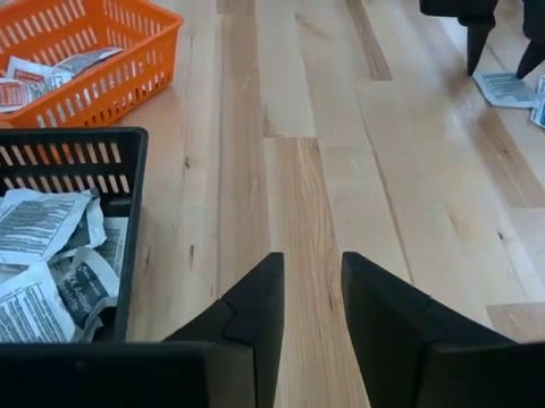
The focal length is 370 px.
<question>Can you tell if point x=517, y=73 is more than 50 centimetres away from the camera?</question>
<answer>No.</answer>
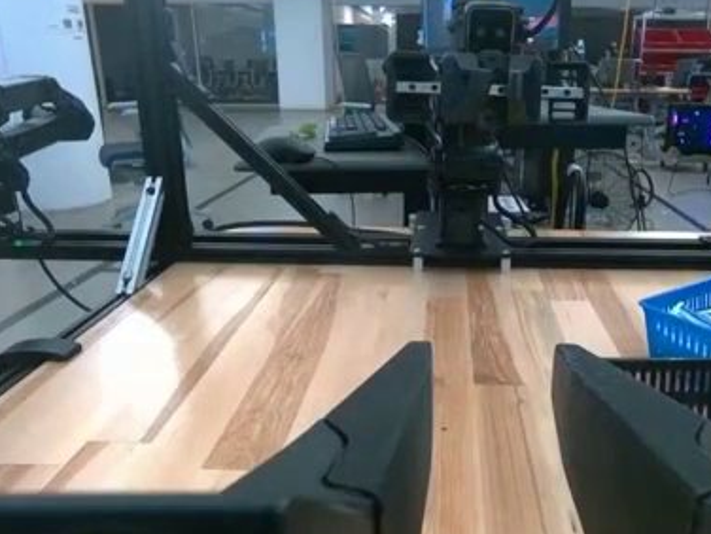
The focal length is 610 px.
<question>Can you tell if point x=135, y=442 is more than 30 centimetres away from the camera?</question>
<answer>Yes.</answer>
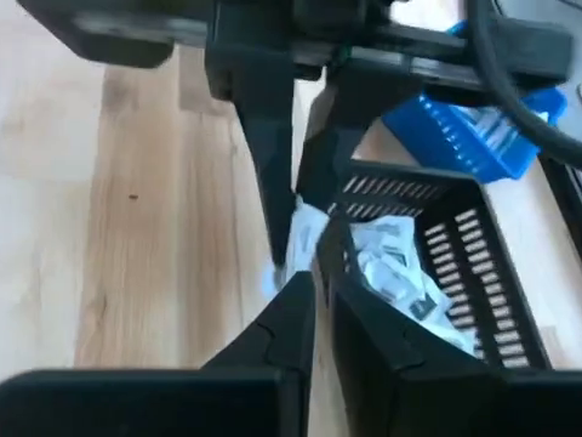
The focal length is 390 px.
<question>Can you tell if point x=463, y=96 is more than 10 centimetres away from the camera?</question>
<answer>Yes.</answer>
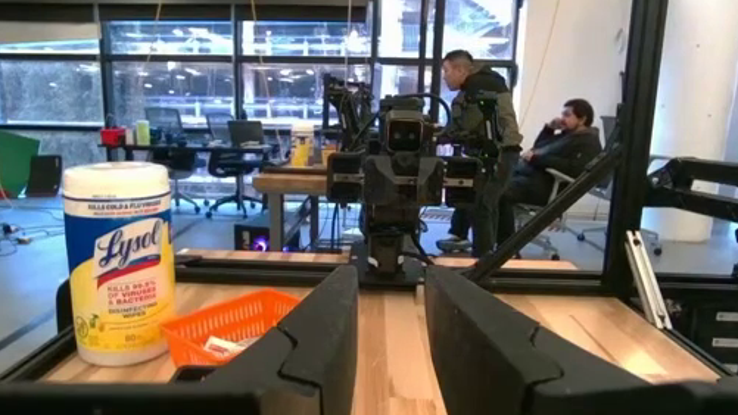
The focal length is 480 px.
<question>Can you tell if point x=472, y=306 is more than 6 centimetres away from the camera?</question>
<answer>Yes.</answer>
